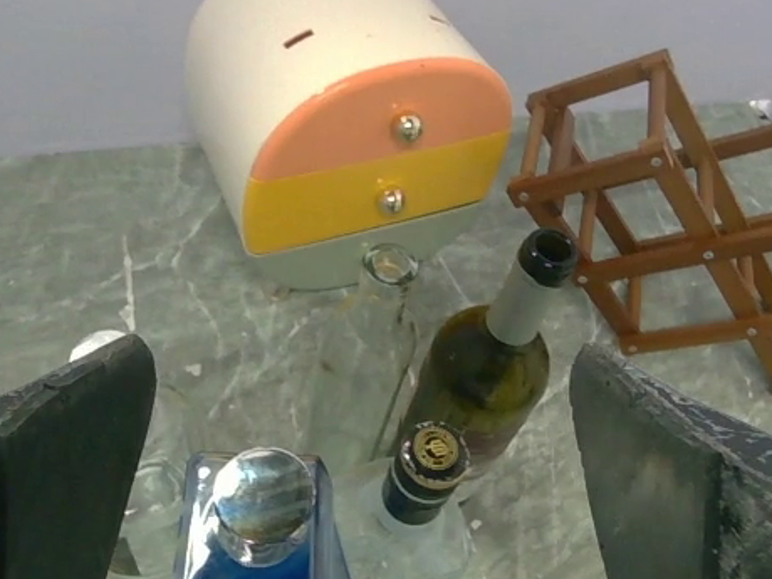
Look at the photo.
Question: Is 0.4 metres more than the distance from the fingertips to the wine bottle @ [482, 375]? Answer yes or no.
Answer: yes

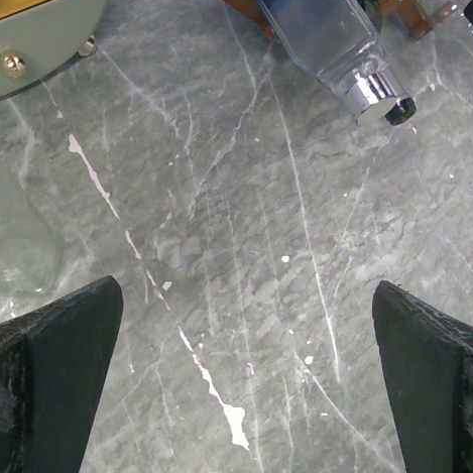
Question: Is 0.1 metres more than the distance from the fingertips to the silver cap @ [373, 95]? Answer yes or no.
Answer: no

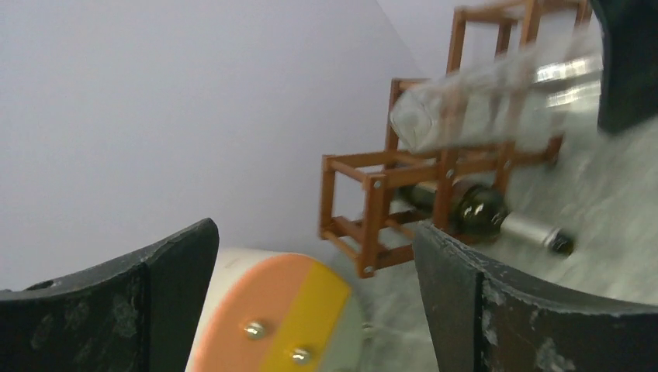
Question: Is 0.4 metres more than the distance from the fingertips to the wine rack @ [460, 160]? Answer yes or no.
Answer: yes

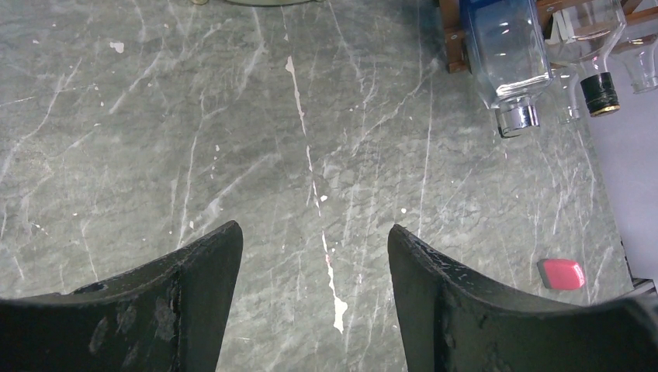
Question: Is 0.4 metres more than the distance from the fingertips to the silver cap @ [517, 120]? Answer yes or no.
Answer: yes

